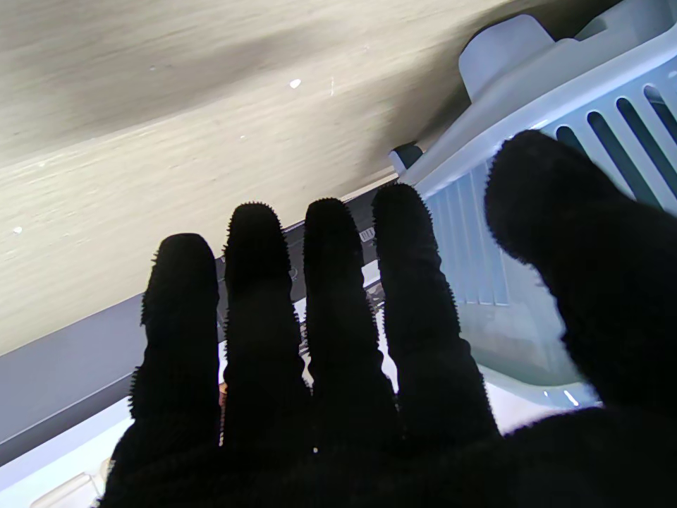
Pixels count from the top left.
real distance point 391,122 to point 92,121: 226 mm
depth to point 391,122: 311 mm
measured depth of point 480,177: 251 mm
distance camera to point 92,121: 138 mm
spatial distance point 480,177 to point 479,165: 8 mm
